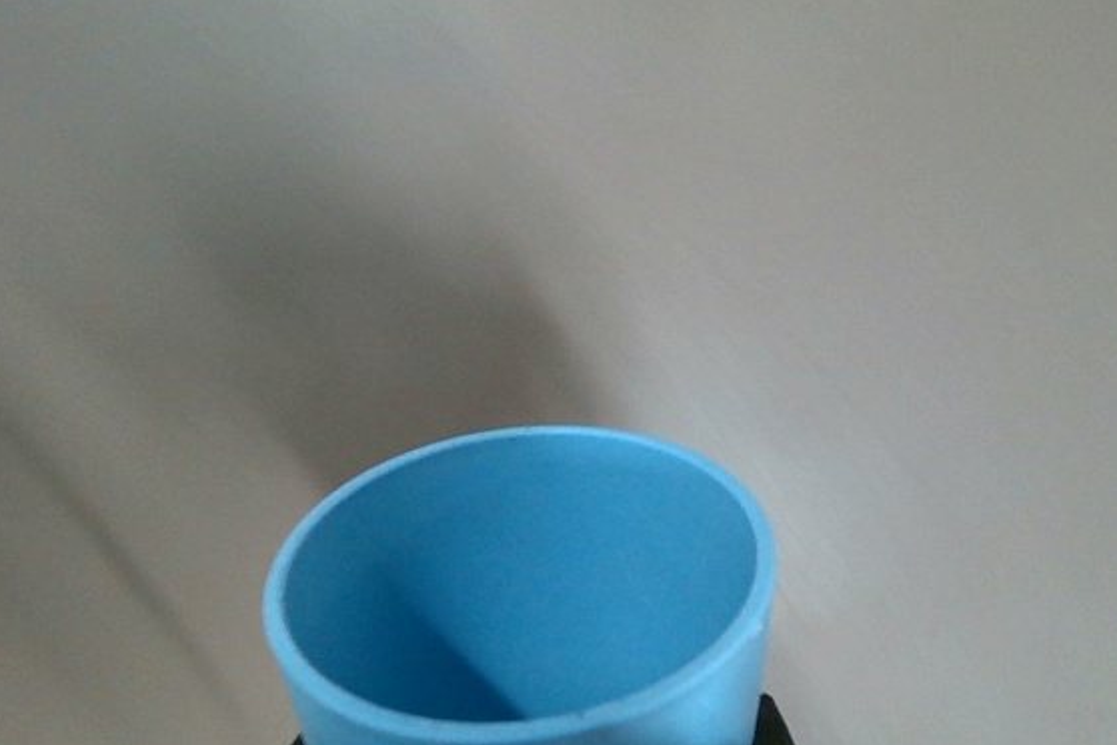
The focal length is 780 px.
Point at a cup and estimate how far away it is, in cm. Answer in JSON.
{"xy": [519, 617], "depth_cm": 16.7}
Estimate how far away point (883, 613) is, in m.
0.281
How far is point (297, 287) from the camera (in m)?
0.259
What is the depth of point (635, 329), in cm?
26.4
